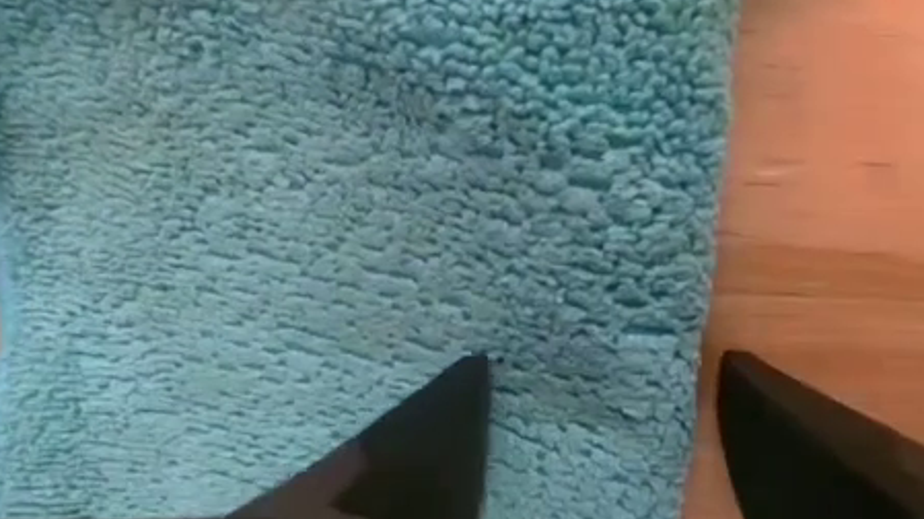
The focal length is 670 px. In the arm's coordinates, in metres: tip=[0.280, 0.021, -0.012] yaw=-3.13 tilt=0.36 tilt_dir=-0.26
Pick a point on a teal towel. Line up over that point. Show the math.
Teal towel: pixel (334, 118)
Where the gripper would land: (613, 382)
Offset right in the image ≈ -0.049 m
Offset up in the image ≈ 0.041 m
Image right, in the arm's axes = (cos(yaw), sin(yaw)) = (cos(-3.13), sin(-3.13)) = (-1.000, -0.012)
Image up, in the arm's axes = (-sin(yaw), cos(yaw)) = (0.012, -1.000)
Move = offset right × image right + offset up × image up = -0.049 × (-1.000, -0.012) + 0.041 × (0.012, -1.000) = (0.049, -0.040) m
Target = tip + move = (0.280, 0.021) + (0.049, -0.040) = (0.329, -0.019) m
Distance to move = √(0.049² + (-0.040)²) = 0.063 m
Already lined up (within 0.02 m)? 0.063 ≥ 0.02, so no
